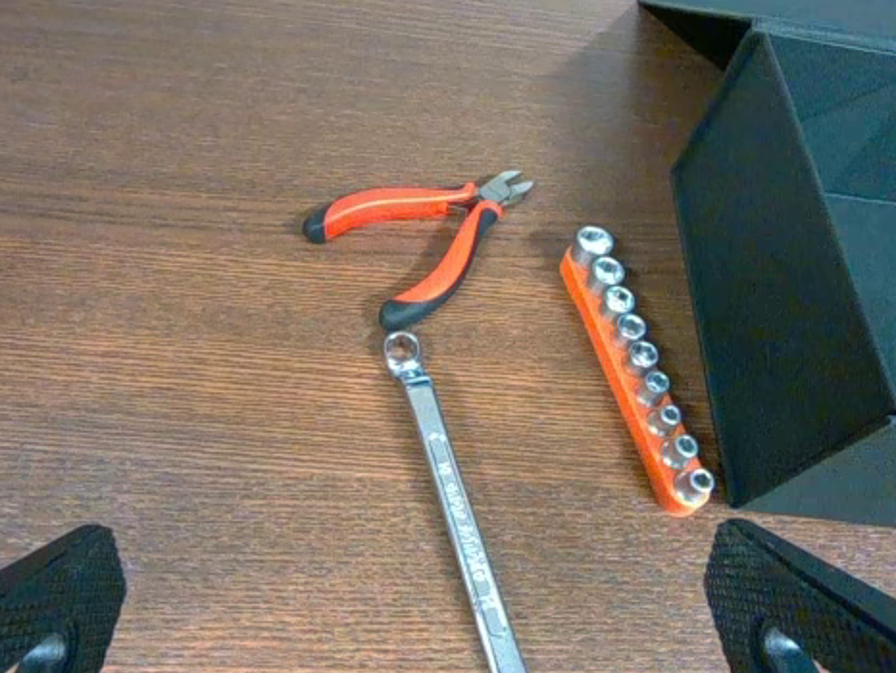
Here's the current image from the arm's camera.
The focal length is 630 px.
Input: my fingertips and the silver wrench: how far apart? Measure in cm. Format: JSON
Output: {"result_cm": 15.8}
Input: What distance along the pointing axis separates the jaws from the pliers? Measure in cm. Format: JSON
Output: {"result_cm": 20.5}
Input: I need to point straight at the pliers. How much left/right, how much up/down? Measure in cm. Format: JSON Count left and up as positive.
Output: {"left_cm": 2.0, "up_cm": 0.1}
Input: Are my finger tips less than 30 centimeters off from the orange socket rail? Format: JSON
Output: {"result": true}
